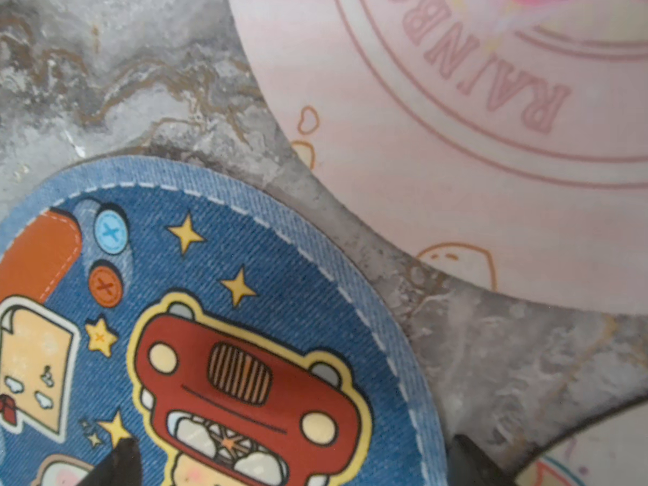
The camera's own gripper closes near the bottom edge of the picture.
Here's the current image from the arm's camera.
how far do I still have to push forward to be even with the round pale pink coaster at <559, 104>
0.7 inches
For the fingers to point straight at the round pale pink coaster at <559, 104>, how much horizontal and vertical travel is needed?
right 2.1 inches, then up 3.2 inches
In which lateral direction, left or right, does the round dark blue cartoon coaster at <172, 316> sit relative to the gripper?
left
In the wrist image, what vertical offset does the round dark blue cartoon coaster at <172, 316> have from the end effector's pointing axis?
up 0.8 inches
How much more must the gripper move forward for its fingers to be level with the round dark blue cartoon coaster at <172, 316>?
1.2 inches
